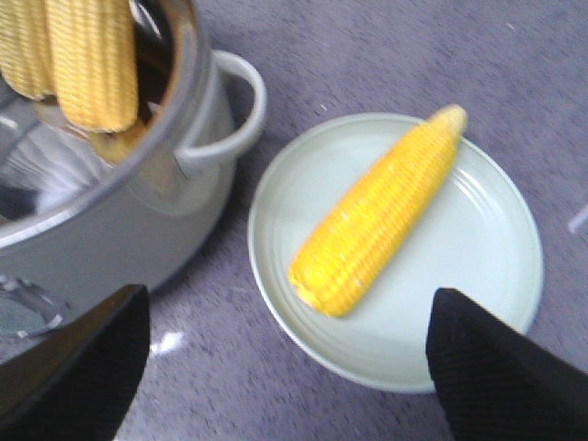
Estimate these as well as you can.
For the spot at pixel 493,281 versus the spot at pixel 441,299, closer to the camera is the spot at pixel 441,299.
From the lens, the spot at pixel 319,208 is about 34.7 cm away.
The spot at pixel 33,51 appears at a camera distance of 29.7 cm.
The picture puts the spot at pixel 560,201 at a depth of 36.0 cm.
The depth at the spot at pixel 443,335 is 11.3 cm.
From the spot at pixel 441,299 to the spot at pixel 319,208 it is 23.5 cm.
Taking depth into account, the spot at pixel 14,15 and the spot at pixel 33,51 are 2.4 cm apart.
